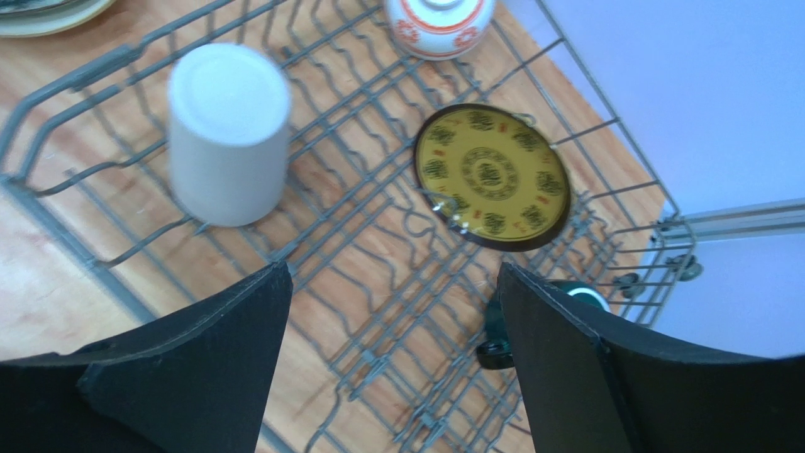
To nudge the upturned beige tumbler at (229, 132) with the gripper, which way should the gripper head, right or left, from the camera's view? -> left
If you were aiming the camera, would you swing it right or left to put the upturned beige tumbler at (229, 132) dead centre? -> left
